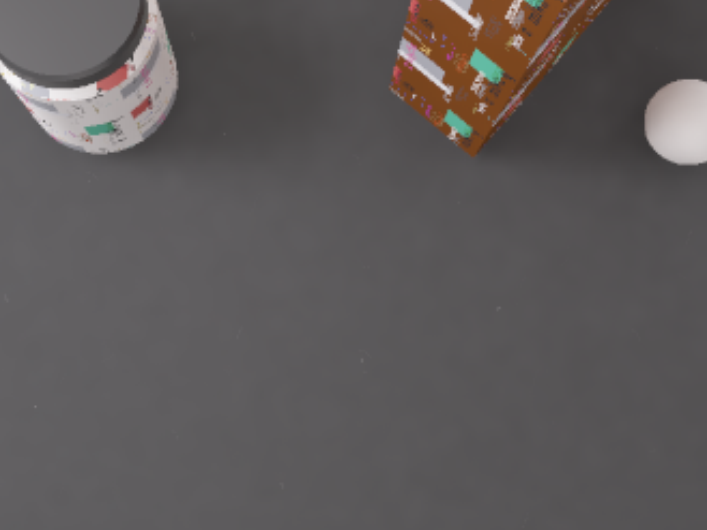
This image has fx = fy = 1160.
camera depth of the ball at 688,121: 0.565 meters
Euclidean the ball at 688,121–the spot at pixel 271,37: 0.215 meters
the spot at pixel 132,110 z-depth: 0.537 meters
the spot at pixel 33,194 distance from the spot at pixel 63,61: 0.126 meters
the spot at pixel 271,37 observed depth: 0.605 meters
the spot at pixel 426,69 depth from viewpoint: 0.539 meters
